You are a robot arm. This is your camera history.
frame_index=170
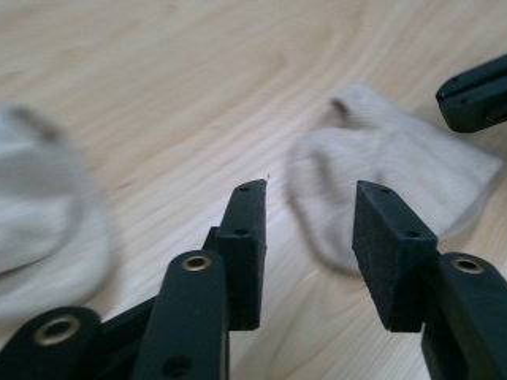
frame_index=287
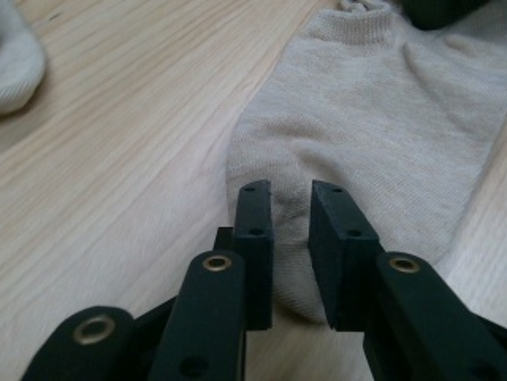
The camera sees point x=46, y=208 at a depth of 0.119 m.
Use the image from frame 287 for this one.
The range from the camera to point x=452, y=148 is 0.117 m.
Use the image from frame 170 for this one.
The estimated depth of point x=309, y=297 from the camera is 0.139 m.
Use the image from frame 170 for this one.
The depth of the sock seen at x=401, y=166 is 0.157 m.
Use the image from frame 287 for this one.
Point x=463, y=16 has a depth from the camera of 0.147 m.
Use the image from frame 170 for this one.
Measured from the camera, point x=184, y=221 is 0.159 m away.
